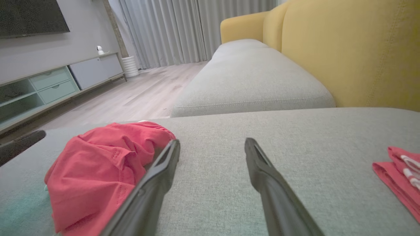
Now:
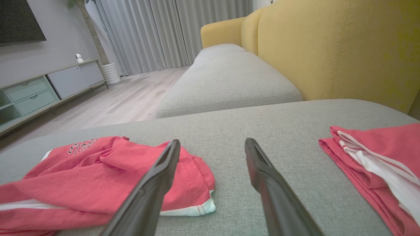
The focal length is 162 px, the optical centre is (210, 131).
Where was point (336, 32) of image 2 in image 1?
[385, 29]
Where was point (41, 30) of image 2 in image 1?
[65, 22]
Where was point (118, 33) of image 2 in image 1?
[138, 26]
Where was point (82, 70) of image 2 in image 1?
[102, 62]
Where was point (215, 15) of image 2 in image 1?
[237, 9]
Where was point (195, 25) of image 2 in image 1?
[215, 19]
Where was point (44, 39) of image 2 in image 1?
[68, 30]
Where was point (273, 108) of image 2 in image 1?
[306, 115]
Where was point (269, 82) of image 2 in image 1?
[298, 82]
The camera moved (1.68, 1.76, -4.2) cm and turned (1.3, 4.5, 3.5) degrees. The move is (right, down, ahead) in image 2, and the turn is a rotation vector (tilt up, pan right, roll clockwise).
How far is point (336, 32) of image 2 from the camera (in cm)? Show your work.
Same point in image 1: (385, 29)
Lens distortion: too large to triangulate
Depth ≈ 42.2 cm
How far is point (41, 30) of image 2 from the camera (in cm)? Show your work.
Same point in image 1: (65, 22)
Lens distortion: too large to triangulate
Depth ≈ 191.9 cm
